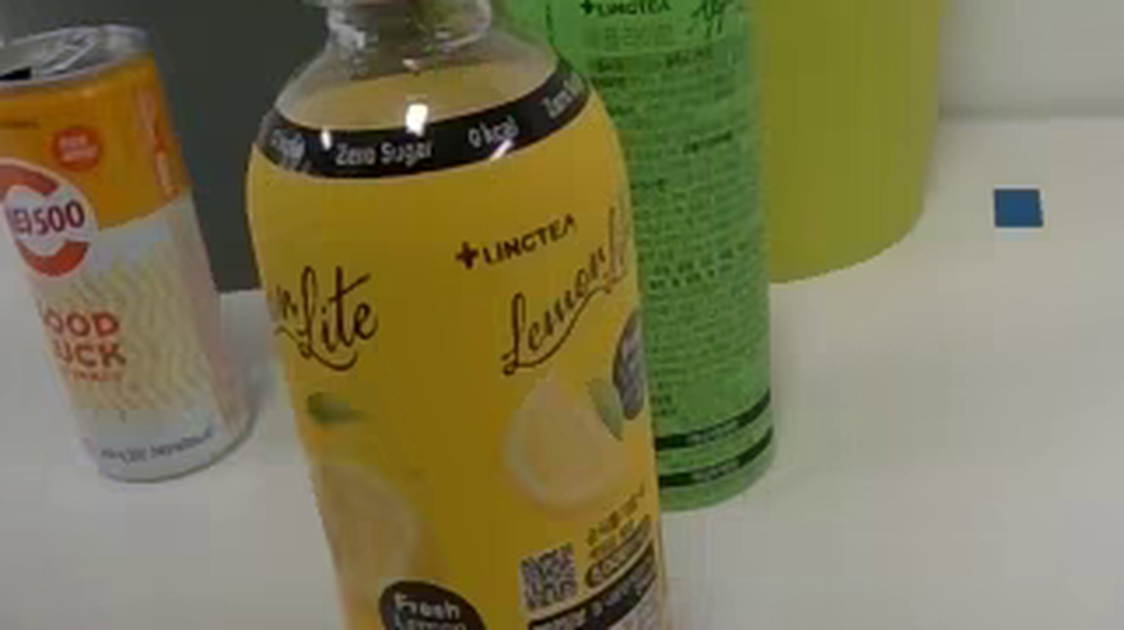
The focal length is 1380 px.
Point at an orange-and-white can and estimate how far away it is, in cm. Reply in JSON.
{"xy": [82, 155], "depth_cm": 38.3}
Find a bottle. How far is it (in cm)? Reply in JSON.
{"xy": [446, 250], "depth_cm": 20.6}
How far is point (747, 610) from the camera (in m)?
0.360
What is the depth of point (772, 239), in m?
0.510
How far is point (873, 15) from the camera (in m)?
0.480
